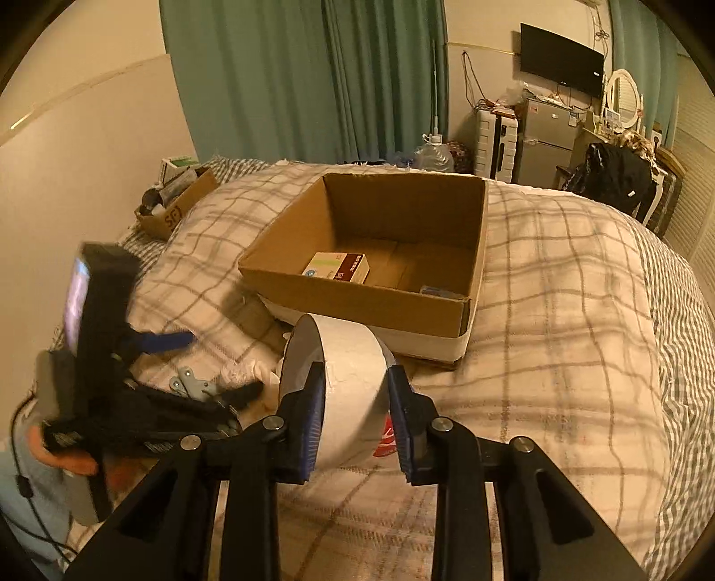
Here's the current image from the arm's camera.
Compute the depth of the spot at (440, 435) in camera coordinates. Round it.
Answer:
approximately 7 centimeters
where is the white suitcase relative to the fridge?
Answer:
The white suitcase is standing next to the fridge.
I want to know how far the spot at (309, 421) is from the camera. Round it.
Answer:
approximately 8 centimeters
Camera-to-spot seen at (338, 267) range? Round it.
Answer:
approximately 33 centimeters
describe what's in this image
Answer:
A gripper holds a white roll-shaped object over a bed with an open box on it, while a second gripper device is at the left and a TV, small fridge and green curtains are in the background.
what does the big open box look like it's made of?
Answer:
brown cardboard
